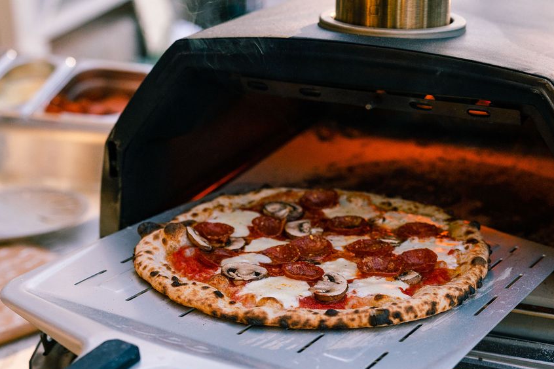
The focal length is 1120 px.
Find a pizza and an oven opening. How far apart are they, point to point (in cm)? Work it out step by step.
Pizza: at (312, 258), depth ≈ 92.1 cm
Oven opening: at (384, 161), depth ≈ 112.8 cm
Offset in the image plane ≈ 11.3 cm
Depth offset = 112.8 - 92.1 = 20.7 cm
Distance = sqrt(offset in the image plane^2 + depth offset^2) = sqrt(11.3^2 + 20.7^2) = 23.6 cm
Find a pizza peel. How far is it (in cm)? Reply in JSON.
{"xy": [243, 353], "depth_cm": 75.4}
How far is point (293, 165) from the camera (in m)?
1.12
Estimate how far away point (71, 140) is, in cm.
141.5
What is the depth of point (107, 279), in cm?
84.2
